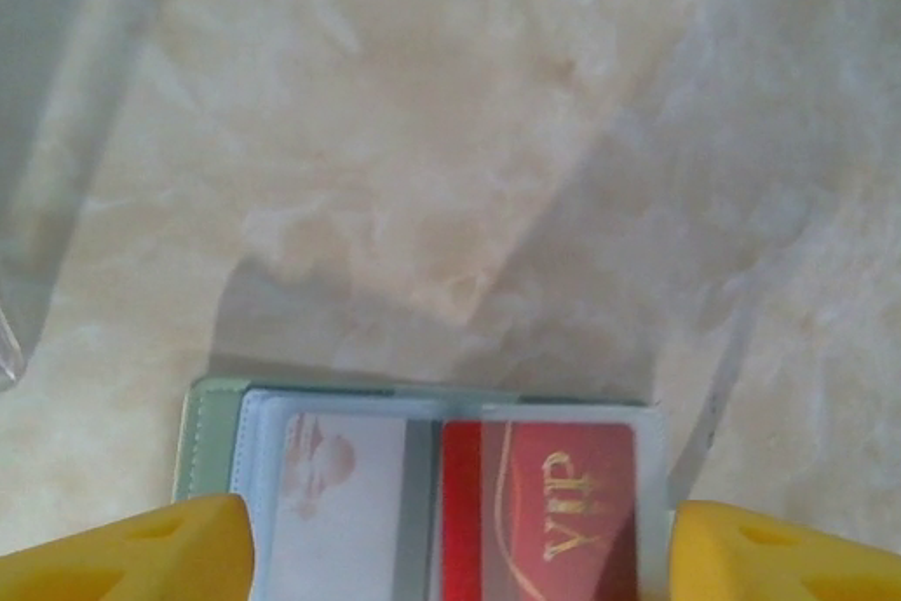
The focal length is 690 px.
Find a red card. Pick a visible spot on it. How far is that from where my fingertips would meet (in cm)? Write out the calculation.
Where the fingertips would meet: at (461, 532), depth ≈ 9.4 cm
Red card: at (539, 493), depth ≈ 19.7 cm
Forward = object depth - fingertip depth = 19.7 - 9.4 = 10.3 cm
Right of the fingertips ≈ 2.3 cm
Down from the fingertips ≈ 2.6 cm
Straight-line distance = √(forward² + right² + down²) = √(10.3² + 2.3² + 2.6²) = 10.9 cm
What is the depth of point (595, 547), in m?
0.198
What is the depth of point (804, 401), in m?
0.307
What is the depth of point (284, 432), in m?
0.174
